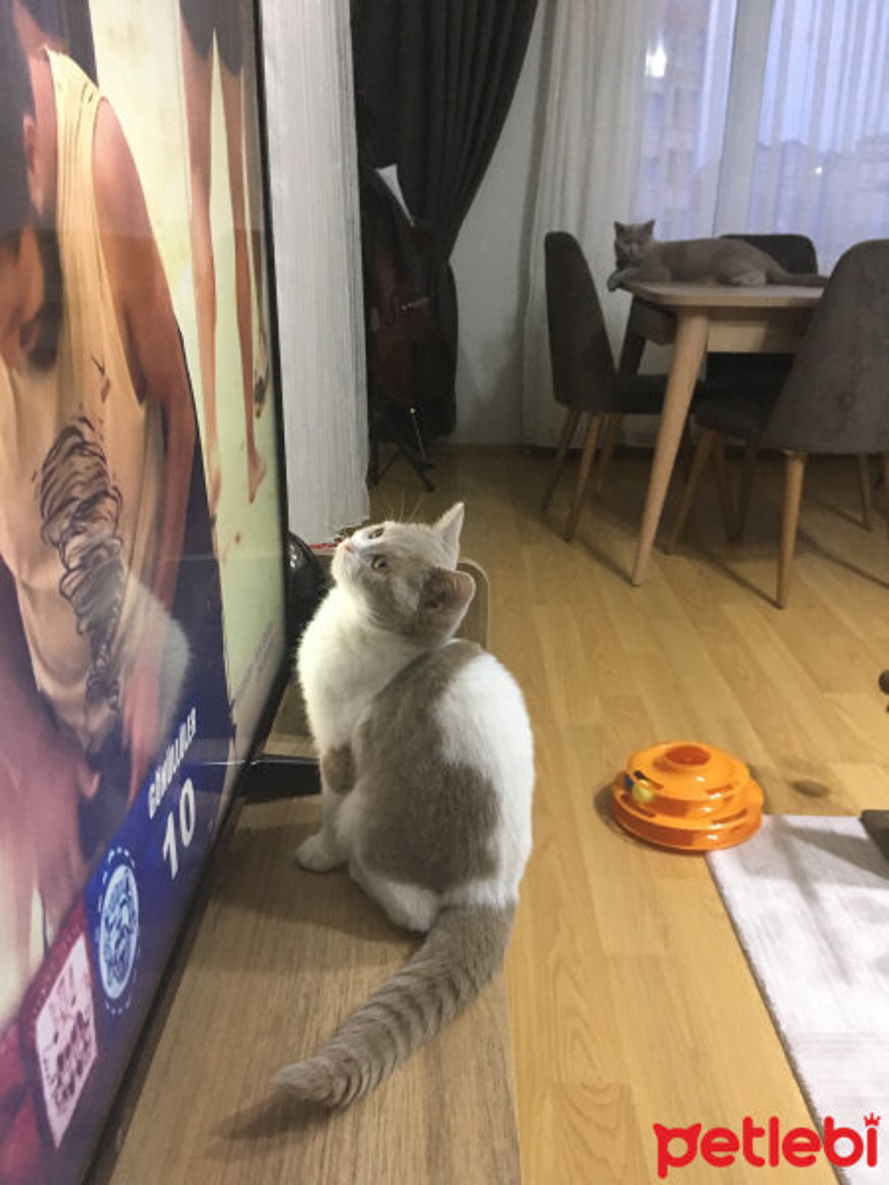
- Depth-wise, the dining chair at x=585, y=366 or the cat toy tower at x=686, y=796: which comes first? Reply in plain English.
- Comparing how far the dining chair at x=585, y=366 and the cat toy tower at x=686, y=796 are from the camera, the nearer is the cat toy tower.
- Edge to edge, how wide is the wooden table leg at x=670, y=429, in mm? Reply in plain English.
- The physical width of the wooden table leg at x=670, y=429 comes out to 51 millimeters.
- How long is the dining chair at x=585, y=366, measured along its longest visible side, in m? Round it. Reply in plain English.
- Judging from the image, the dining chair at x=585, y=366 is about 0.80 meters long.
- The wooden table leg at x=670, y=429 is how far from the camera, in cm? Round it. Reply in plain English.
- Looking through the camera, the wooden table leg at x=670, y=429 is about 352 centimeters away.
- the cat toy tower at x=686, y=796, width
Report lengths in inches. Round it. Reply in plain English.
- The cat toy tower at x=686, y=796 measures 11 inches across.
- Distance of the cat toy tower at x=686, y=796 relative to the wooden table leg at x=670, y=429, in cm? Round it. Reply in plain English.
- Measured in 3D, the distance from the wooden table leg at x=670, y=429 to the cat toy tower at x=686, y=796 is 125 centimeters.
